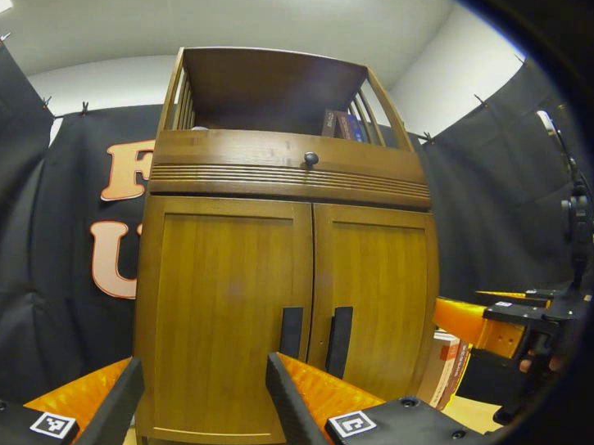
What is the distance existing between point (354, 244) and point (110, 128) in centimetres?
119.3

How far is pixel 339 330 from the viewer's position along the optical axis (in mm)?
396

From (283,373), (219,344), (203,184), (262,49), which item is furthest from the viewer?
(262,49)

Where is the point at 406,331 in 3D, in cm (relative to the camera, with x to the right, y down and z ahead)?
(22.5, 21.6, 42.7)

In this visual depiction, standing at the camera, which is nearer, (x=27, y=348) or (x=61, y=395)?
(x=61, y=395)

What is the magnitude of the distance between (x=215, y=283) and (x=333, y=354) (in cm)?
23.9

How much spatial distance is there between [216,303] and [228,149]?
0.310 metres

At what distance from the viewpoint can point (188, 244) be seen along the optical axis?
38.4cm

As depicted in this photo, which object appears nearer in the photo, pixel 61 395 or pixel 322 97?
pixel 61 395

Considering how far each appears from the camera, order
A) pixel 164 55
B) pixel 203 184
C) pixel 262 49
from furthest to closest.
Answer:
pixel 164 55 → pixel 262 49 → pixel 203 184

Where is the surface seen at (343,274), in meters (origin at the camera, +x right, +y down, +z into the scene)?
(0.085, 0.098, 0.444)

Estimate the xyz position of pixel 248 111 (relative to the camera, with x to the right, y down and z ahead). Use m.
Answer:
(-0.152, -0.484, 0.916)

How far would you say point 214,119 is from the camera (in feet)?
2.965

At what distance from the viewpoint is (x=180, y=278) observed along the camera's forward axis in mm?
365

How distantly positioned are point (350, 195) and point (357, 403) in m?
0.428

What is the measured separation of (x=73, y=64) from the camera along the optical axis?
1457 millimetres

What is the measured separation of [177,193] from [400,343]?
1.667 feet

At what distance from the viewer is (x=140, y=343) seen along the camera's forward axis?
313 millimetres

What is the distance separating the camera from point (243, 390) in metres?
0.350

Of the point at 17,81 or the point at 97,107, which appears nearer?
the point at 17,81

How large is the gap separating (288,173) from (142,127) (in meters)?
0.920

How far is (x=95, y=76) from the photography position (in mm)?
1469

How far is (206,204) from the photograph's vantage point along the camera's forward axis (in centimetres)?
40.6
